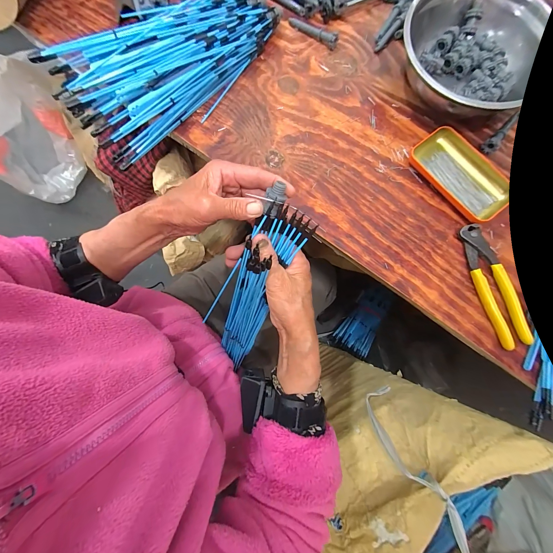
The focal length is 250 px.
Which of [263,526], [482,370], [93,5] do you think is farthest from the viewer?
[482,370]

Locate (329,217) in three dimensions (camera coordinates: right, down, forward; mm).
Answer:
(77, -86, 363)

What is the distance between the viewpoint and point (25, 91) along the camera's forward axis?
95.8 cm

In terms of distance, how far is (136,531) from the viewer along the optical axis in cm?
16.1

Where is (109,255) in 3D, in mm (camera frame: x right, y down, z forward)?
(-207, -26, 309)

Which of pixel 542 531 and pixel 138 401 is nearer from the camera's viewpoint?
pixel 138 401

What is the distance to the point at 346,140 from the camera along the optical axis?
391 mm

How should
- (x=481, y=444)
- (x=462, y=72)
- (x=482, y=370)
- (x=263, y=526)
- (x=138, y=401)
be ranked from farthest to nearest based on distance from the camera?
(x=482, y=370) → (x=462, y=72) → (x=481, y=444) → (x=263, y=526) → (x=138, y=401)

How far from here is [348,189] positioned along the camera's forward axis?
0.373 meters

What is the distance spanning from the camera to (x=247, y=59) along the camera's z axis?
418mm

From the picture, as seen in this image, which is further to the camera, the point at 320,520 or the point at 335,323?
the point at 335,323

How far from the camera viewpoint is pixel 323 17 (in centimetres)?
43.7

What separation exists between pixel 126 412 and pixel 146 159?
67.2 cm

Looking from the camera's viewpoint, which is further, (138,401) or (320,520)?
(320,520)

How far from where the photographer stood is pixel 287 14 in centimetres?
44.2

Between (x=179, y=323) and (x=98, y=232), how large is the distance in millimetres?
168

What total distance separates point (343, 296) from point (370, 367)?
1.389ft

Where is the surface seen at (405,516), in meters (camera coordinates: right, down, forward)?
(0.178, 0.330, 0.342)

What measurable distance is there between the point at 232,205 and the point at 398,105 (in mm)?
349

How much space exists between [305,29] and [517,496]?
94.3 cm

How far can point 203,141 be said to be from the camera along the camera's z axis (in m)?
0.394

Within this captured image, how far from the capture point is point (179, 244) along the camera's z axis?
0.843 m

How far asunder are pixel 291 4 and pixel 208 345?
611mm
